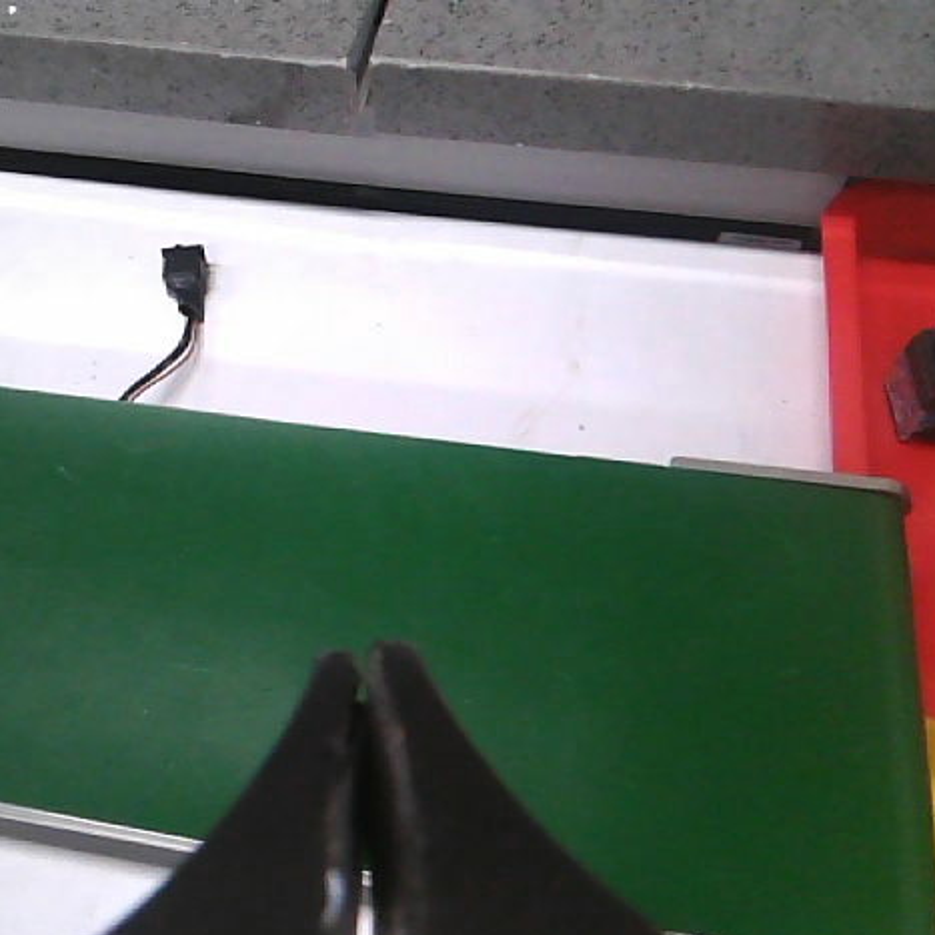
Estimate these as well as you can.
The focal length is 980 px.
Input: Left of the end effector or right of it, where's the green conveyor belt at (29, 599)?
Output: Left.
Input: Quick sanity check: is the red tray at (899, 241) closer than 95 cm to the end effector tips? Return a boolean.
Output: True
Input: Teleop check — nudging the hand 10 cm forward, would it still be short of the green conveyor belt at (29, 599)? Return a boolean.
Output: True
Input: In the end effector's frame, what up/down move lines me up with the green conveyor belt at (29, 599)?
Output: 9.1 cm down.
